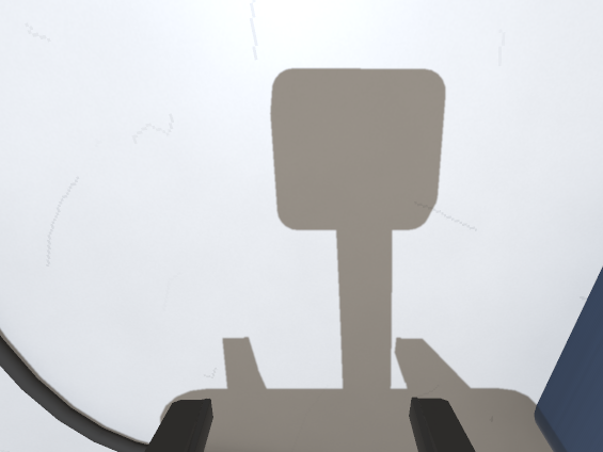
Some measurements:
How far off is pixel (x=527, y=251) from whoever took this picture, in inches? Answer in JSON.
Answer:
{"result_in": 4.8}
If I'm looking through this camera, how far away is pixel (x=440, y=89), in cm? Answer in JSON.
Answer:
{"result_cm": 10.6}
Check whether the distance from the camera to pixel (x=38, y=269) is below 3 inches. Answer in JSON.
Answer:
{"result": false}
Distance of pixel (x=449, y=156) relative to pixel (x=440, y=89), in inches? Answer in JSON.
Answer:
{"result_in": 0.7}
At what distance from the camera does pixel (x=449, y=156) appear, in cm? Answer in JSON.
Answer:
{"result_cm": 11.2}
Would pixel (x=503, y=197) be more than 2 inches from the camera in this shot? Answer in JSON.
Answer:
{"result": true}
